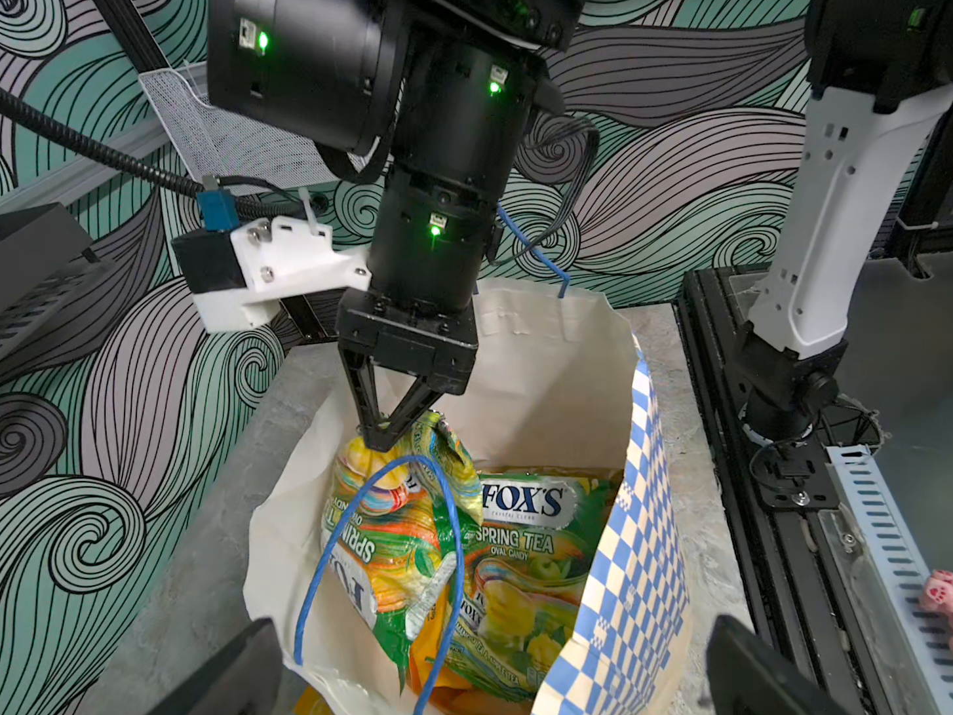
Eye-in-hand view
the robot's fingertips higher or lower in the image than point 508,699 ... higher
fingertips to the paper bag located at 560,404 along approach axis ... 30 centimetres
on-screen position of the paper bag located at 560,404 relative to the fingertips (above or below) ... above
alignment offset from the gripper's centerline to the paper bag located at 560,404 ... 7 centimetres right / 12 centimetres down
